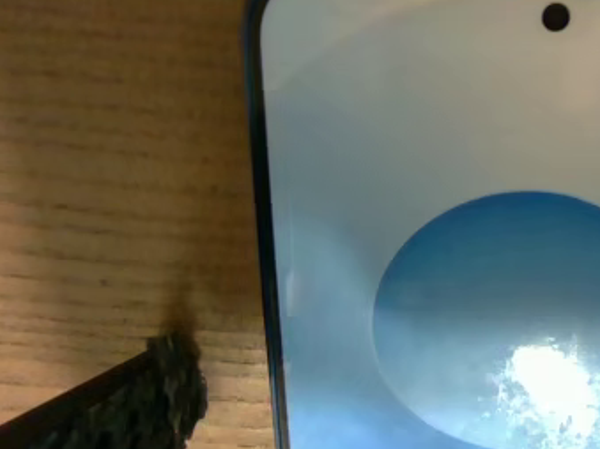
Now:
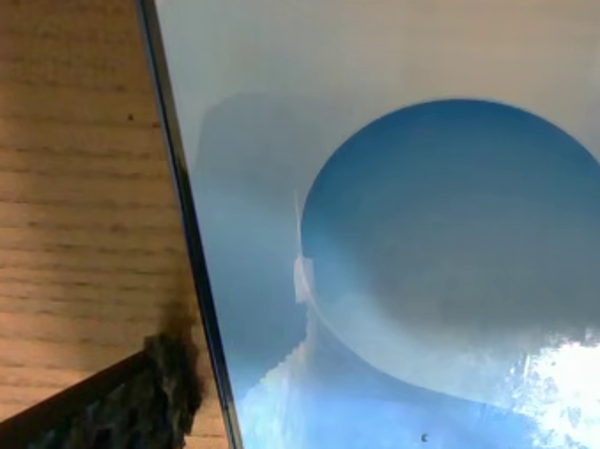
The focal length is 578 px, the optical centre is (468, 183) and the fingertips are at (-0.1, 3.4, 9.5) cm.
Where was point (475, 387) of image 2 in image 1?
[520, 444]
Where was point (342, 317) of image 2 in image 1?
[401, 375]
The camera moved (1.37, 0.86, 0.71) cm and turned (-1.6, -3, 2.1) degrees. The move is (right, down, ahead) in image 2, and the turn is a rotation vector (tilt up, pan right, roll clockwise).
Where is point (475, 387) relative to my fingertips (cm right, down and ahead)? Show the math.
Same point in image 1: (520, 444)
Lens distortion: small
With the camera's turn undone = (520, 444) rotated by (1.6, 3, -2.1) degrees = (559, 424)
Shift in x = 559 - 475 = 84 px
Pixels from centre = 559 - 468 = 91 px
Depth = (focal length * move right - pixels from centre * move ahead) / shift = (578 * 1.37 - 91 * 0.71) / 84 = (791.86 - 64.61) / 84 = 727.25 / 84 = 8.7 cm
Right of the camera = (x - centre x) * depth / focal length = (475 - 468) * 8.7 / 578 = 0.1 cm
Down from the camera = (y - centre y) * depth / focal length = (387 - 183) * 8.7 / 578 = 3.1 cm
From the fingertips = (right, down, depth) - fingertips = (0.1, 3.1, 8.7) - (-0.1, 3.4, 9.5) = (0.2, -0.3, -0.8) cm
If I closed now, would that point be between the fingertips? yes
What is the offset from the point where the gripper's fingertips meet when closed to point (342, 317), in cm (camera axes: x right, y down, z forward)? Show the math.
Same point in image 1: (401, 375)
Lens distortion: small
With the camera's turn undone = (401, 375) rotated by (1.6, 3, -2.1) degrees = (439, 358)
Shift in x = 439 - 342 = 97 px
Pixels from centre = 439 - 468 = -29 px
Depth = (focal length * move right - pixels from centre * move ahead) / shift = (578 * 1.37 - (-29) * 0.71) / 97 = (791.86 - (-20.59)) / 97 = 812.45 / 97 = 8.4 cm
Right of the camera = (x - centre x) * depth / focal length = (342 - 468) * 8.4 / 578 = -1.8 cm
Down from the camera = (y - centre y) * depth / focal length = (317 - 183) * 8.4 / 578 = 1.9 cm
From the fingertips = (right, down, depth) - fingertips = (-1.8, 1.9, 8.4) - (-0.1, 3.4, 9.5) = (-1.7, -1.5, -1.1) cm
If I closed now, would that point be between the fingertips? maybe
